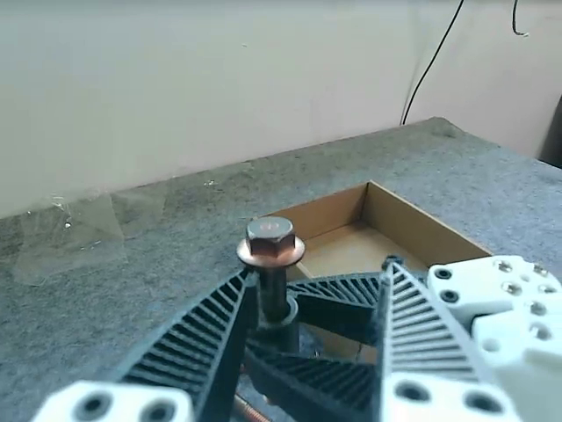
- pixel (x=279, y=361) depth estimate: 13.2 centimetres
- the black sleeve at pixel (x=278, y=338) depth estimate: 14.2 centimetres
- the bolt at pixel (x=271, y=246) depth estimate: 12.2 centimetres
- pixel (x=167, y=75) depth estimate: 46.7 centimetres
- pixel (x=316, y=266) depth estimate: 38.6 centimetres
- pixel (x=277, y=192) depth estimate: 51.3 centimetres
